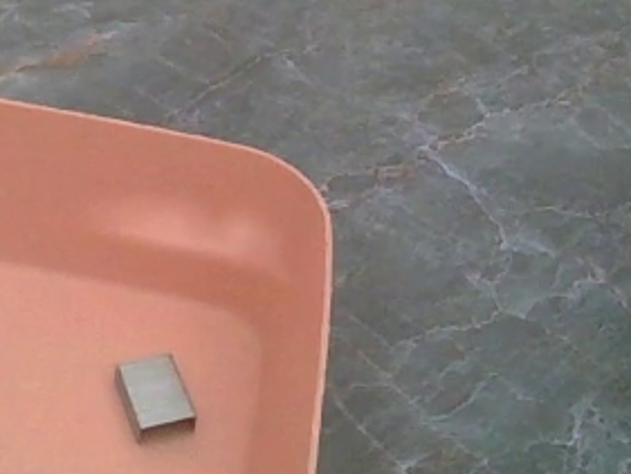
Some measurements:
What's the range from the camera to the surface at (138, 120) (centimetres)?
Approximately 25.9 centimetres.
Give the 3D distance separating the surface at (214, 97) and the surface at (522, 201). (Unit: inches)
3.8 inches or so.
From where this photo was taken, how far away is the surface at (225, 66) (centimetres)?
It's about 28.8 centimetres away.
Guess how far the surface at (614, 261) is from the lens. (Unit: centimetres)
25.1 centimetres.
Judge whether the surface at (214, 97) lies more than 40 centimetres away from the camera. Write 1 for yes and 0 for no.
0
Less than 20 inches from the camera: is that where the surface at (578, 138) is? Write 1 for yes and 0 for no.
1
